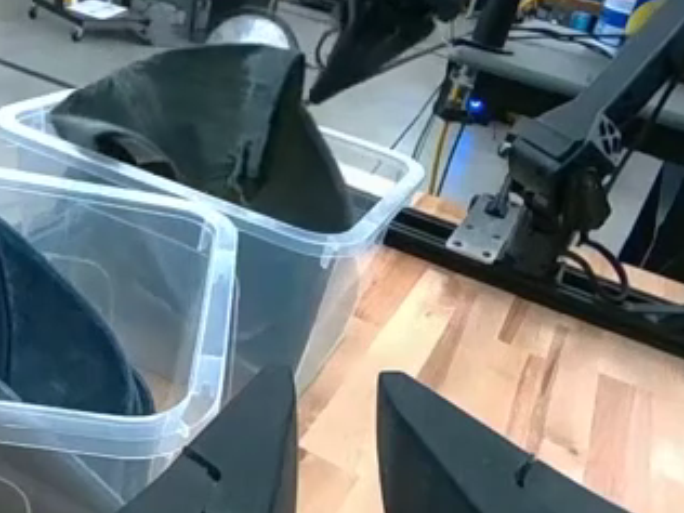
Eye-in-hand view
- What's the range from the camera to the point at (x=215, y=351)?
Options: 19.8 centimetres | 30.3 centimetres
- 30.3 centimetres
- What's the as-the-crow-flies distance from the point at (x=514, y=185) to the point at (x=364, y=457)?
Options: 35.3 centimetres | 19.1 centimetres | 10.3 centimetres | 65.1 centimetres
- 35.3 centimetres
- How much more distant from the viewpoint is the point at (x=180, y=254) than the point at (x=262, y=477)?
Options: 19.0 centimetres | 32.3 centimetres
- 32.3 centimetres
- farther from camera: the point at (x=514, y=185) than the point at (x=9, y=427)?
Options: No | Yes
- Yes
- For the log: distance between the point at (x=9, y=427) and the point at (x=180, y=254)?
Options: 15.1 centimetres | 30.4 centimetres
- 15.1 centimetres
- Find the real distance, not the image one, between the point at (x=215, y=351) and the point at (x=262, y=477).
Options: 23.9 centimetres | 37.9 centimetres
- 23.9 centimetres
